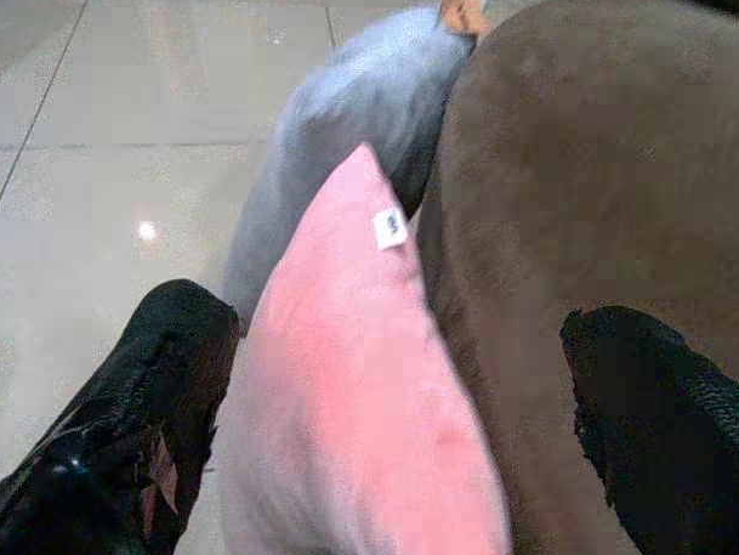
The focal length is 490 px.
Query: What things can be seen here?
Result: A pink pillow, a grey-blue pillow, a large brown cushioned item, a tiled floor and two black gripper fingers.
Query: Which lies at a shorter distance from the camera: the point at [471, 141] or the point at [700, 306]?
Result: the point at [700, 306]
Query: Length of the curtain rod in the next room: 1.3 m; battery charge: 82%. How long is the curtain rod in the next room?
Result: The curtain rod is 1.3 m long.
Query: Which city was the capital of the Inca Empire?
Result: Cusco was the capital of the Inca Empire.
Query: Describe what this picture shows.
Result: A gripper with two black fingers is held over soft cushions beside a large brown padded object on a shiny, light tiled floor.
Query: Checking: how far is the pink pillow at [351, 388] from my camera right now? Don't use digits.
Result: twenty-three centimetres
